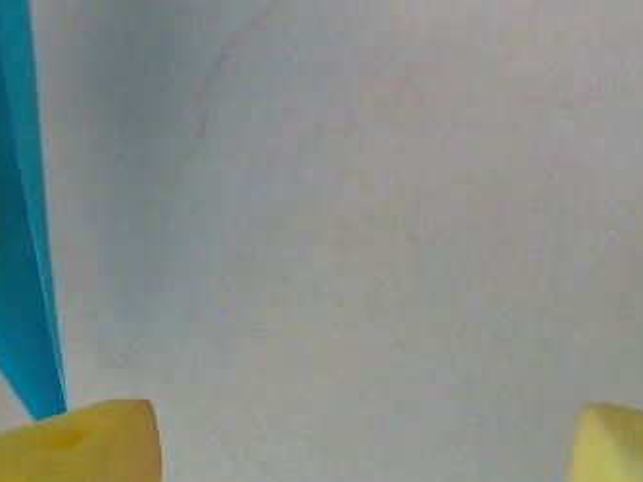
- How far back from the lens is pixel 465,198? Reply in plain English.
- I'd say 16.8 centimetres.
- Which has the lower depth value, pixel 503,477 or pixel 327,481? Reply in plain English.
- Should be pixel 503,477.
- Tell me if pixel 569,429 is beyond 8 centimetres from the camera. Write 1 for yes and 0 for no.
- 1
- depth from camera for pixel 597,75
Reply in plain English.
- 14.6 centimetres or so.
